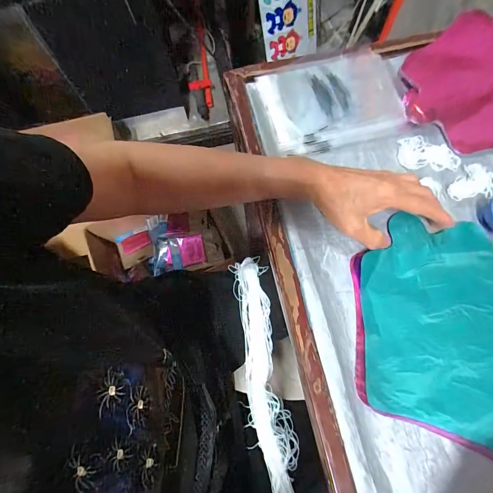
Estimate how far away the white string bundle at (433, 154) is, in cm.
39.1
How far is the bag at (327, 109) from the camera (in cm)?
42.9
